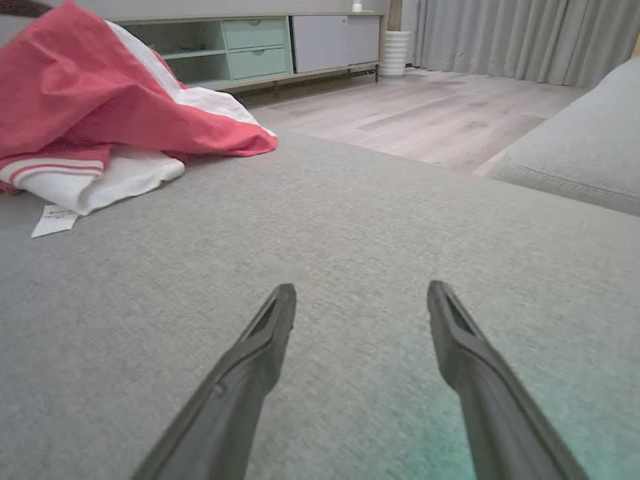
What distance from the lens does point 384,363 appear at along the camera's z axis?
118 millimetres

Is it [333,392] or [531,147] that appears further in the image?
[531,147]

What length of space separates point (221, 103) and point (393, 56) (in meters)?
3.075

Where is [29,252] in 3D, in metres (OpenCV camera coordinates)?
(-0.177, 0.008, 0.215)

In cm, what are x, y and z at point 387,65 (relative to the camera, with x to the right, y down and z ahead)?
(60.2, -155.9, 300.2)

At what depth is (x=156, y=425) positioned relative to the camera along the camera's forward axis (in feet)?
0.366

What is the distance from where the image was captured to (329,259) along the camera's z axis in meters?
0.175

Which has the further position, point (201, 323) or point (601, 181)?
point (601, 181)

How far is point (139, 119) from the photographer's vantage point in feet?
0.902

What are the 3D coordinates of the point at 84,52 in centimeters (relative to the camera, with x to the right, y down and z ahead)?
(-19.4, -15.5, 29.8)

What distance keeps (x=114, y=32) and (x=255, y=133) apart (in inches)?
5.89

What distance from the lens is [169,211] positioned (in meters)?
0.238

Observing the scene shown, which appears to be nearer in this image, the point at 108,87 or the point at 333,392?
the point at 333,392

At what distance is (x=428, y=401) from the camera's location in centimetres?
10.4

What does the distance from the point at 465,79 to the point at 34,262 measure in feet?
11.293

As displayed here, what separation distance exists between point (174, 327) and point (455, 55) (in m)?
3.891

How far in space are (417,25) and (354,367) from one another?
4102 millimetres

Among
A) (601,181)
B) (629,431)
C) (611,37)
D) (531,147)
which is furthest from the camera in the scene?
(611,37)

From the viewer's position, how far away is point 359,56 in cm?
261.0

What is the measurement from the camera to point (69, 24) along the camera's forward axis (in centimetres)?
29.0

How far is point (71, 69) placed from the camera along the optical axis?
0.917ft

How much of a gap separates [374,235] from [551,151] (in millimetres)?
383

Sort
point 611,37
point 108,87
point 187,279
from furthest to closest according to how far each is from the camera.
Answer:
point 611,37 > point 108,87 > point 187,279
